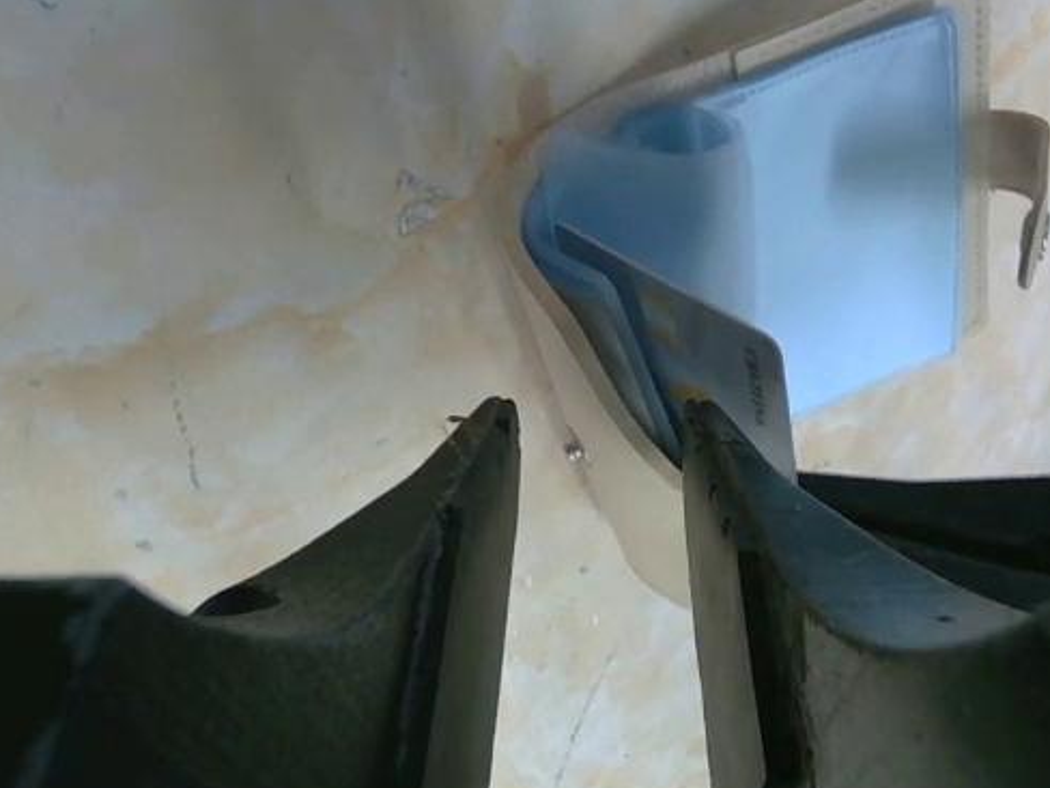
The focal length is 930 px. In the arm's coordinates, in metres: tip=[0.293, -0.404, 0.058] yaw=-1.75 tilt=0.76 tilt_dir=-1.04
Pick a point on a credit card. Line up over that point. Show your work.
Credit card: pixel (724, 375)
Spot straight below the gripper: (463, 327)
Error right in the image: about 0.017 m
Error up in the image: about 0.008 m (as if seen from straight overhead; perspective puts the point's pixel below the landing spot)
Image right, in the arm's axes = (cos(yaw), sin(yaw)) = (cos(-1.75), sin(-1.75)) = (-0.178, -0.984)
Image up, in the arm's axes = (-sin(yaw), cos(yaw)) = (0.984, -0.178)
Move = error right * image right + error up * image up = 0.017 * (-0.178, -0.984) + 0.008 * (0.984, -0.178) = (0.005, -0.018) m
New position = tip + move = (0.293, -0.404) + (0.005, -0.018) = (0.298, -0.422) m
Length of the move = sqrt(0.005^2 + (-0.018)^2) = 0.019 m
Lined up to begin with (within 0.02 m)? 0.019 < 0.02, so yes
